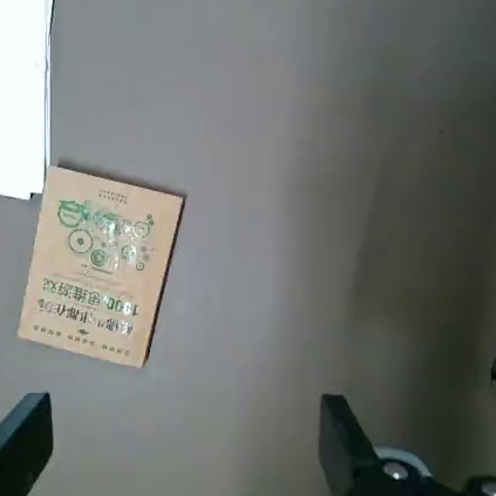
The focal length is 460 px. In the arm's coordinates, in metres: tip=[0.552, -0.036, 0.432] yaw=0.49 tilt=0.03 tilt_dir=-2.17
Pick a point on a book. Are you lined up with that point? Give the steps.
Book: pixel (106, 230)
Spot straight below the gripper: (219, 247)
Gap right in the picture ≈ -0.142 m
Gap up in the picture ≈ 0.023 m
Picture right, in the arm's axes = (cos(yaw), sin(yaw)) = (cos(0.49), sin(0.49)) = (0.882, 0.471)
Picture up, in the arm's axes = (-sin(yaw), cos(yaw)) = (-0.471, 0.882)
Move = gap right × picture right + gap up × picture up = -0.142 × (0.882, 0.471) + 0.023 × (-0.471, 0.882) = (-0.136, -0.047) m
Target = tip + move = (0.552, -0.036) + (-0.136, -0.047) = (0.416, -0.083) m
Distance to move = √((-0.136)² + (-0.047)²) = 0.144 m
Lined up (within 0.02 m)? 0.144 ≥ 0.02, so no
